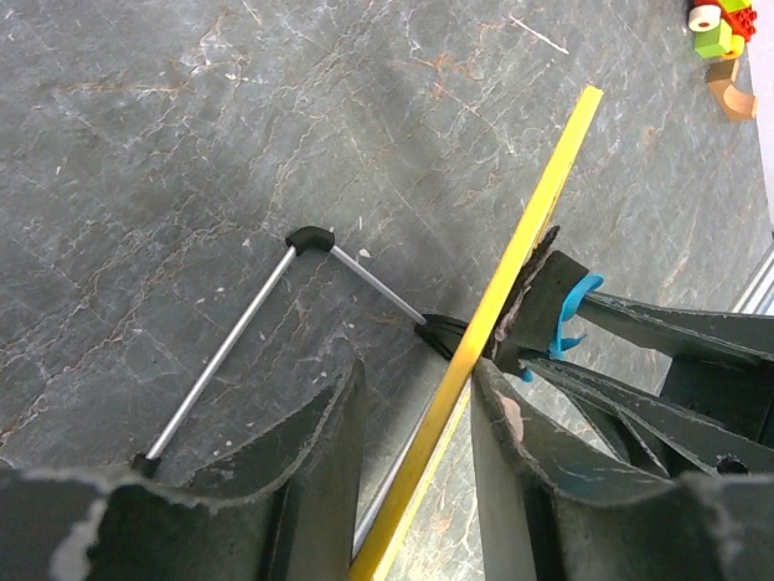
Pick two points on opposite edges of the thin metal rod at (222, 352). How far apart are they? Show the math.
Physical size ≈ 12.1 cm
Edges: (150, 459), (293, 248)
Apparent size = √((293 − 150)² + (459 − 248)²) = 255 px
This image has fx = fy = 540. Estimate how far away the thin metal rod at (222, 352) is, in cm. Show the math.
Depth = focal length × physical size ÷ apparent size = 540 × 12.1 ÷ 255 = 25.6 cm
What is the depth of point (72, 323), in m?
0.22
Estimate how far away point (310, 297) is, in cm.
29.0
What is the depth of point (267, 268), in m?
0.27
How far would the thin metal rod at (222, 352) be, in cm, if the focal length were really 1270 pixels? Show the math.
Depth = focal length × physical size ÷ apparent size = 1270 × 12.1 ÷ 255 = 60.3 cm
